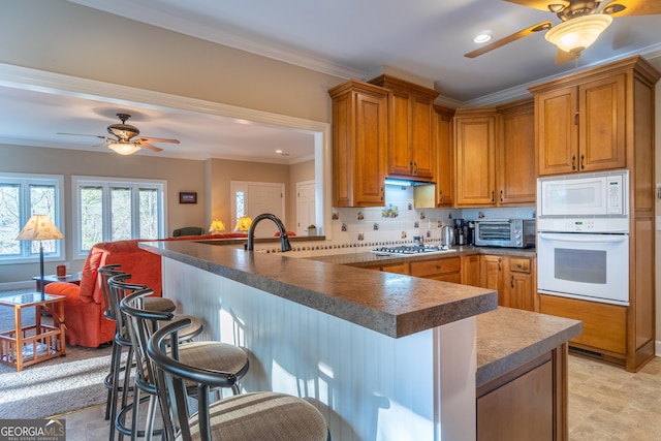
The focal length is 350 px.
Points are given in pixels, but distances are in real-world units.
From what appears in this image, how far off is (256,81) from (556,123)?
106 inches

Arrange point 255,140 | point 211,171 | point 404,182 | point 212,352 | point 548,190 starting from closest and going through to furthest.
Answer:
point 212,352 → point 548,190 → point 404,182 → point 255,140 → point 211,171

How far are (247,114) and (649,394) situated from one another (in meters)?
3.60

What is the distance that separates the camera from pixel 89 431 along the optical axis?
2.07m

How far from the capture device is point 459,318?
2.20 feet

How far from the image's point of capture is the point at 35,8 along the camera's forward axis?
2.16 m

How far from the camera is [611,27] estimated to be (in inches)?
109

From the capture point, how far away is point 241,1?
93.4 inches

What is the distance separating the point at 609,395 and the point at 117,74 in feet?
13.2

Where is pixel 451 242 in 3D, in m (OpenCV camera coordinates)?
(1.51, 0.27, 4.40)

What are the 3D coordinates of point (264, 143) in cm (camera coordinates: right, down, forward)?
(-119, -141, 645)

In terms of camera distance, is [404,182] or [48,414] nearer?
[48,414]

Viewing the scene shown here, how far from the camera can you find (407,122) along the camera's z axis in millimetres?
3604

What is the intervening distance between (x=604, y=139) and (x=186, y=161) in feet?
23.6

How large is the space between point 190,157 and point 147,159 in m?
0.84

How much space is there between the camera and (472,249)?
389cm

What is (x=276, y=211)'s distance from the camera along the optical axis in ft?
27.5

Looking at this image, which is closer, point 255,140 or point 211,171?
point 255,140

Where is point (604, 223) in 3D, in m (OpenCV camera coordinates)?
(2.23, 0.03, 2.88)

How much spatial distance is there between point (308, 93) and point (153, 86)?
4.39 feet

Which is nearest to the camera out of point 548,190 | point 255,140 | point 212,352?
point 212,352

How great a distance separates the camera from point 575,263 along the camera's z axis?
3059mm

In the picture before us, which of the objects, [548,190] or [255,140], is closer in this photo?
[548,190]
